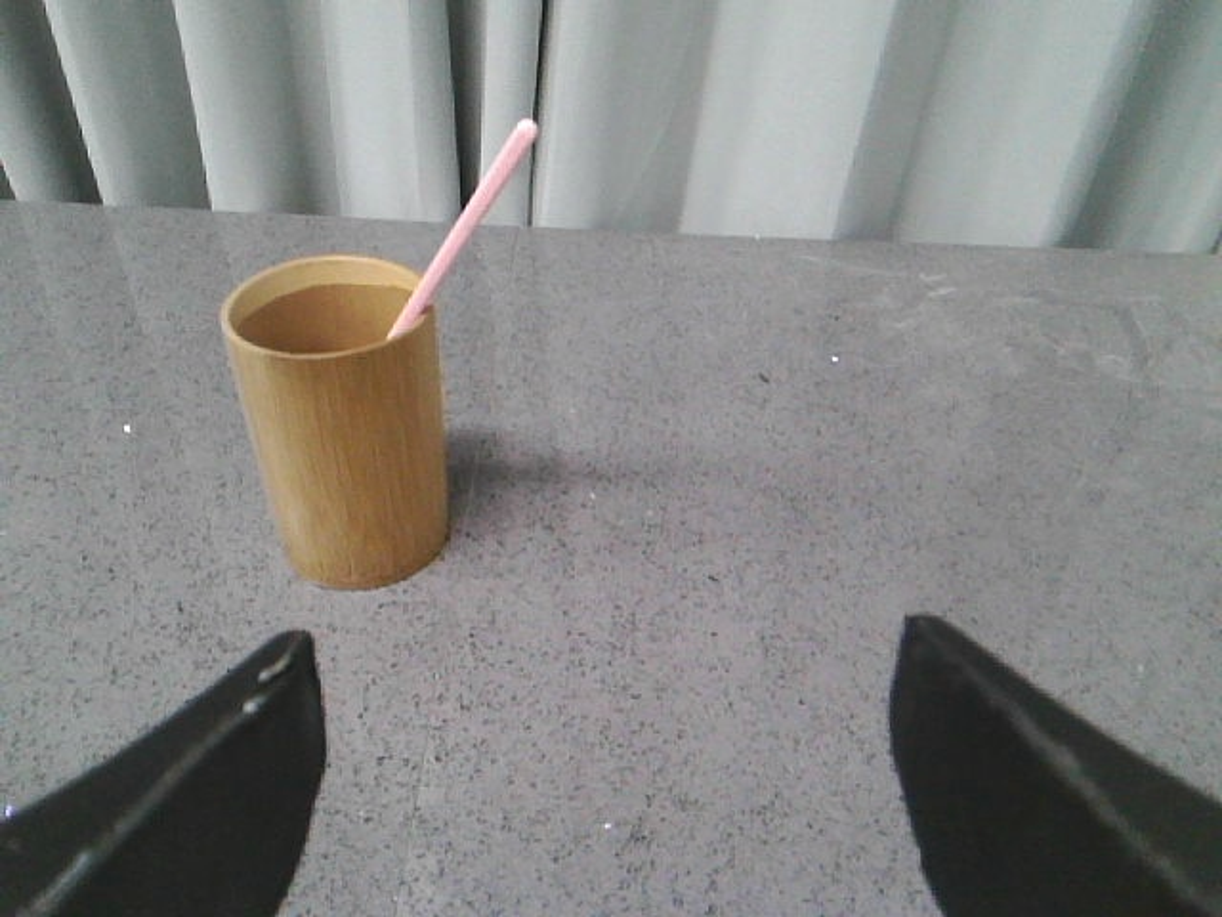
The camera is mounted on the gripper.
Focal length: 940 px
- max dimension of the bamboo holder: 14.6 cm
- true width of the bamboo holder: 7.8 cm
